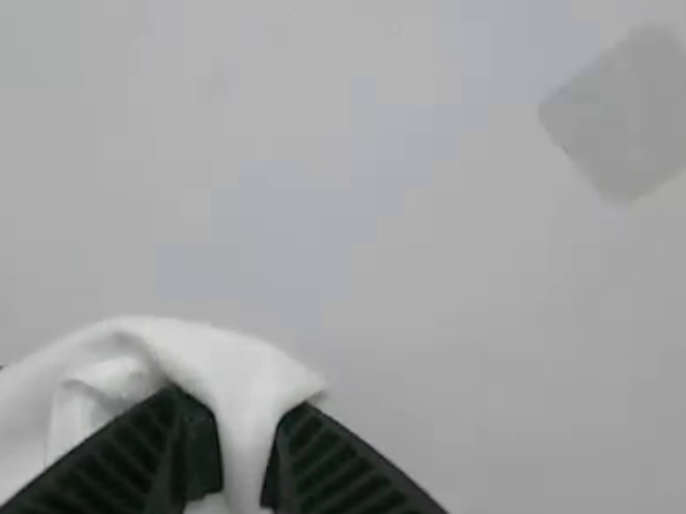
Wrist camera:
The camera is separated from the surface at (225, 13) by 37.5 centimeters.
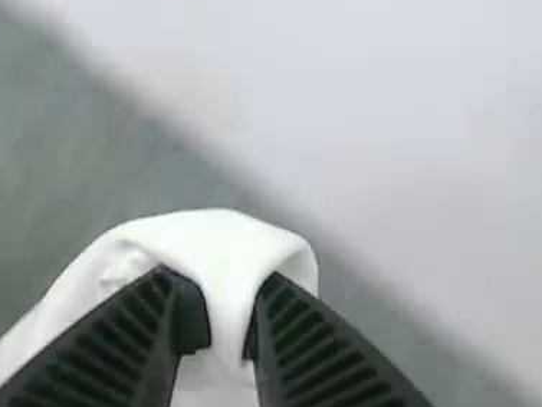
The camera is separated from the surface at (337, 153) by 46.1 centimeters.
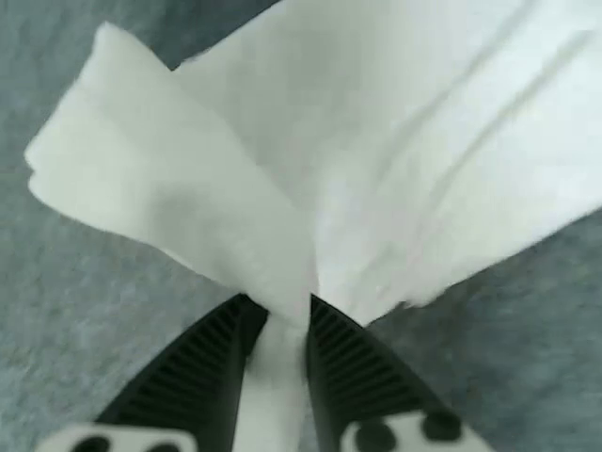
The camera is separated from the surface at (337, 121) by 17.1 centimeters.
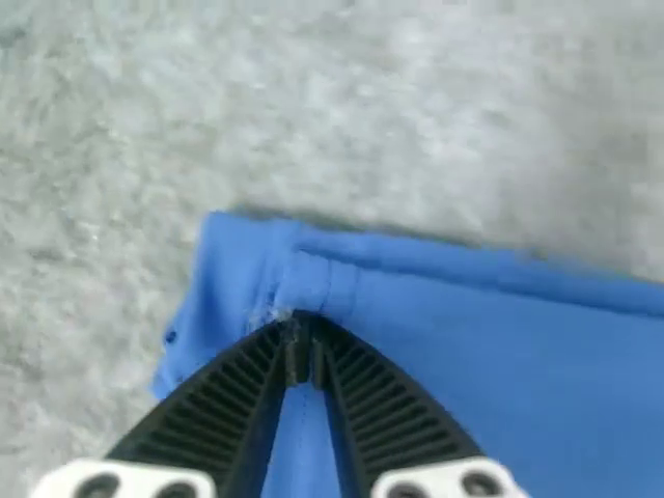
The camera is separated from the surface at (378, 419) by 9.2 centimeters.
